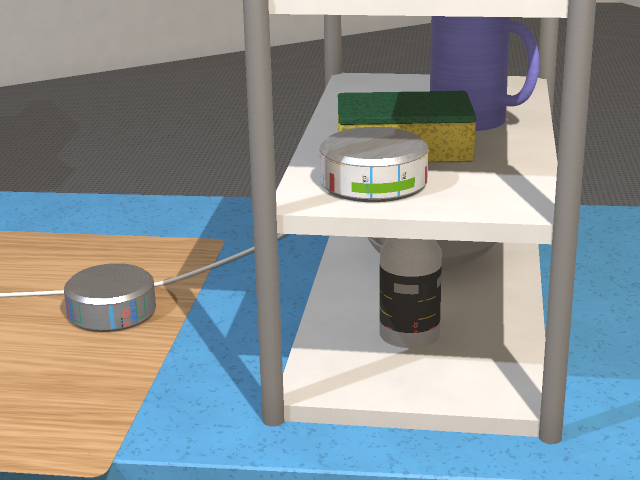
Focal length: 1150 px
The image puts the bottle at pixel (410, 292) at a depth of 0.984 m.
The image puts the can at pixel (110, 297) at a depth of 1.062 m.
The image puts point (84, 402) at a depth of 0.962 m.
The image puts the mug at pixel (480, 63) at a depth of 1.001 m.
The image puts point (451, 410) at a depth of 0.913 m.
